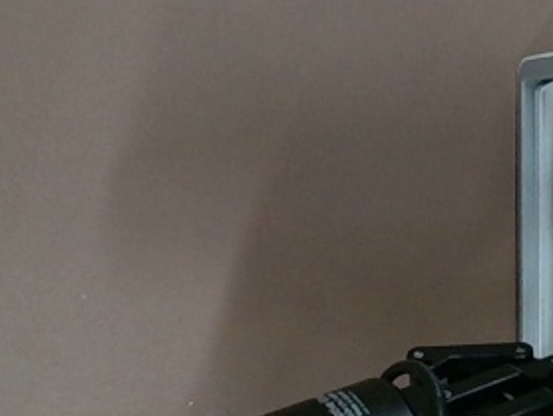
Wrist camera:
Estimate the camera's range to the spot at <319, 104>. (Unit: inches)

~18.2 in

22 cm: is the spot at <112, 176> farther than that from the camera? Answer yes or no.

Yes

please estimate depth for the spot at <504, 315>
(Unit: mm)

~484 mm

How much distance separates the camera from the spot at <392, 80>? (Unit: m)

~0.457 m

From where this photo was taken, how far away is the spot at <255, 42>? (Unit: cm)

~45.5 cm

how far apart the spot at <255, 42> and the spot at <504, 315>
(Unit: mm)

~231 mm

